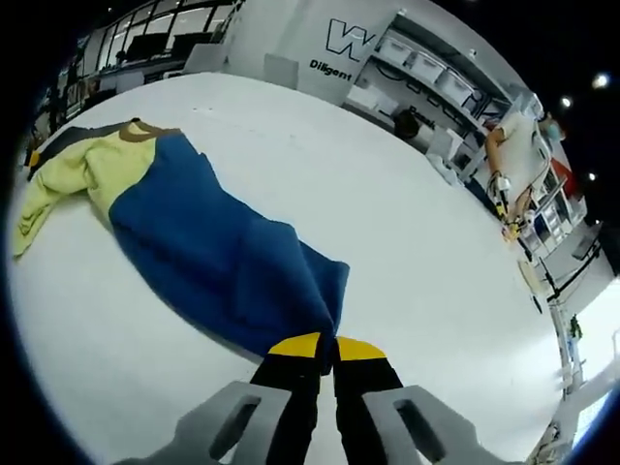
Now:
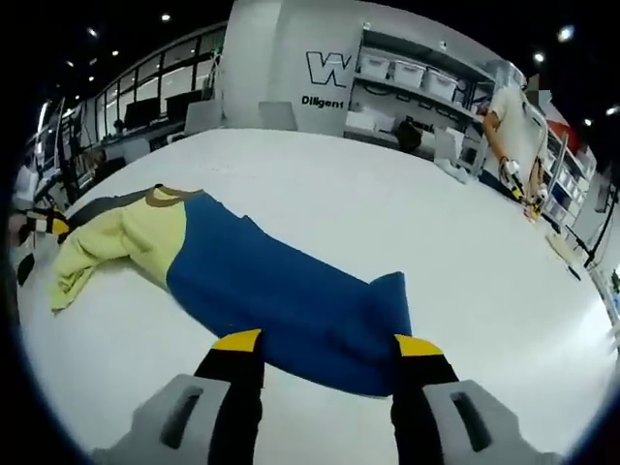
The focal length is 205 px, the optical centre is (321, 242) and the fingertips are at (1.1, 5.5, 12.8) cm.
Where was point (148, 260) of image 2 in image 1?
[100, 196]
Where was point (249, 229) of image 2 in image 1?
[206, 174]
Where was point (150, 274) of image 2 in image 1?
[99, 212]
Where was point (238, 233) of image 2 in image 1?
[195, 177]
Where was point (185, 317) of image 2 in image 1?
[122, 260]
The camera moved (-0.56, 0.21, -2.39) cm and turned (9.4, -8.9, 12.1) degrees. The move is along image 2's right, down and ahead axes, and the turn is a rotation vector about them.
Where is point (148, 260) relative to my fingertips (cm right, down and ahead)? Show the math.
Match in image 1: (100, 196)
Lens distortion: too large to triangulate
Depth by eye ~ 15.0 cm
Right of the camera ~ -17.2 cm
Down from the camera ~ 1.7 cm
Offset = (right, down, depth) - fingertips = (-17.2, 1.7, 15.0) - (1.1, 5.5, 12.8) = (-18.3, -3.8, 2.2) cm
Between the fingers? no
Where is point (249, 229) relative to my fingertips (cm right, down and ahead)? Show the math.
Match in image 1: (206, 174)
Lens distortion: too large to triangulate
Depth by eye ~ 23.2 cm
Right of the camera ~ -8.5 cm
Down from the camera ~ -1.6 cm
Offset = (right, down, depth) - fingertips = (-8.5, -1.6, 23.2) - (1.1, 5.5, 12.8) = (-9.6, -7.1, 10.4) cm
Between the fingers? no
